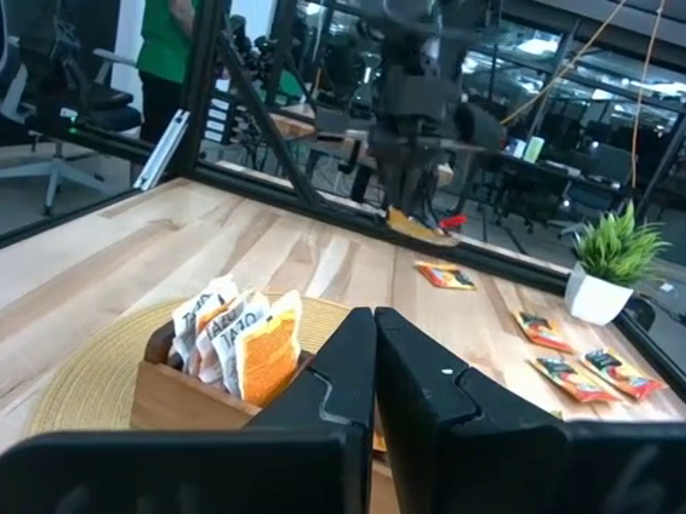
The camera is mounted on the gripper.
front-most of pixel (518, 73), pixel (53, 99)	Pixel (53, 99).
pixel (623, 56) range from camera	12 ft.
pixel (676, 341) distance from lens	11 ft.
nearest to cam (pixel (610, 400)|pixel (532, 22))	Pixel (610, 400).
